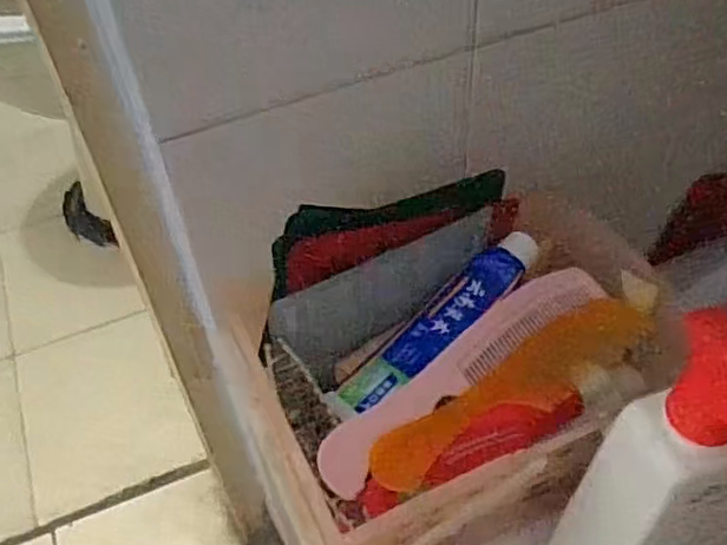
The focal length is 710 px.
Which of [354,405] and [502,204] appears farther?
[502,204]

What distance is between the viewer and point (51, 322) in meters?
1.10

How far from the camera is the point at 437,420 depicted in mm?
401

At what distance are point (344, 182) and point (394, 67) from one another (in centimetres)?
9.4

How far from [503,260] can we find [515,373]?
80 mm

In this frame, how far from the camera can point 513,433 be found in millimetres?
397

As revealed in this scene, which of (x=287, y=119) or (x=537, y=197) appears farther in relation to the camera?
(x=537, y=197)

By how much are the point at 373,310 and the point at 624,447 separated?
16.5 centimetres

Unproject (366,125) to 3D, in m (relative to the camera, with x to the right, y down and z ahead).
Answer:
(0.002, -0.107, 0.513)

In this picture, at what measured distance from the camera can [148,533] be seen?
844 mm

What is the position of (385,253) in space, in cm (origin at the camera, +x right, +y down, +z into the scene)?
(1.3, -1.2, 43.3)

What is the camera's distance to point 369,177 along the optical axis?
0.52 m

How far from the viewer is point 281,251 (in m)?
0.40

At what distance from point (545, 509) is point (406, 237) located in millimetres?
183

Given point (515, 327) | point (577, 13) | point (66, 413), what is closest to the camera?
point (515, 327)

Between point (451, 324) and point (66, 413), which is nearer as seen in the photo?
point (451, 324)

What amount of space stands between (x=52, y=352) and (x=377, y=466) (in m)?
0.84

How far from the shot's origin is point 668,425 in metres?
0.31

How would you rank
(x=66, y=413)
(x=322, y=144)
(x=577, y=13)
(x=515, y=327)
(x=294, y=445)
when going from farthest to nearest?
(x=66, y=413), (x=577, y=13), (x=322, y=144), (x=515, y=327), (x=294, y=445)

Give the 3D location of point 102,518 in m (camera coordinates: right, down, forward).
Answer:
(-0.312, 0.294, 0.844)

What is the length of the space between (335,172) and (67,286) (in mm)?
790

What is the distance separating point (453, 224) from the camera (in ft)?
1.47

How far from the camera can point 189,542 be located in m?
0.84
